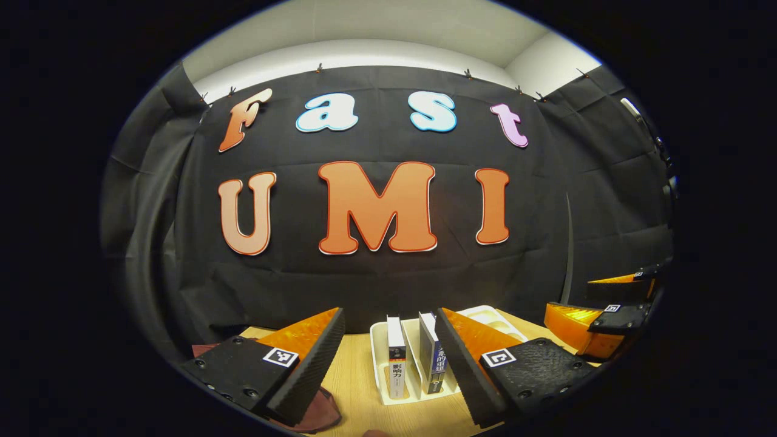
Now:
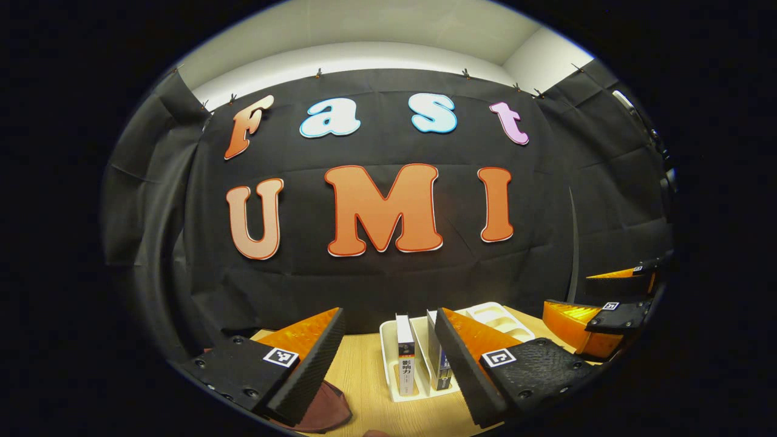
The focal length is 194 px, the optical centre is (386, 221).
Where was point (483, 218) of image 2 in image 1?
[479, 220]
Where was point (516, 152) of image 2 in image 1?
[515, 154]
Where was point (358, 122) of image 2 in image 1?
[355, 118]
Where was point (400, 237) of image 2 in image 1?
[393, 236]
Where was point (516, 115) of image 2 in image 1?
[516, 117]
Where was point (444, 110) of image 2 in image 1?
[444, 109]
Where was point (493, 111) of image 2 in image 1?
[493, 112]
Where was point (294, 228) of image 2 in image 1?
[285, 224]
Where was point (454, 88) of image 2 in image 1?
[455, 88]
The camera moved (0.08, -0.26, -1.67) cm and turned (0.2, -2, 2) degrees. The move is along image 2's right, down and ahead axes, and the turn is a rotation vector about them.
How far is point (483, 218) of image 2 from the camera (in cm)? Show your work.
In image 1: (479, 220)
Lens distortion: too large to triangulate
Estimated depth: about 65.5 cm
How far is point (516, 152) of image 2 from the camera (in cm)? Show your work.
In image 1: (515, 154)
Lens distortion: too large to triangulate
Estimated depth: about 67.4 cm
